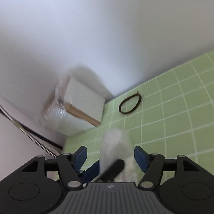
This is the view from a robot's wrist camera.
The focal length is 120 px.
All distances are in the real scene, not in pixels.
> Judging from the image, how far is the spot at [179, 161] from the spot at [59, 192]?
78 millimeters.
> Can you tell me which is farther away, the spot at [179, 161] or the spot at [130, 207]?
The spot at [179, 161].
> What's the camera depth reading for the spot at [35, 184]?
45 millimeters.
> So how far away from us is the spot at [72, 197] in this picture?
41 millimeters.
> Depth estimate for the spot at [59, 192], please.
43 millimeters.
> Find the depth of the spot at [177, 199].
34 millimeters.
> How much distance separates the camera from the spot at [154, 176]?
57 millimeters.
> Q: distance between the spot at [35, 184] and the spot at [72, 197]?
22 millimeters.
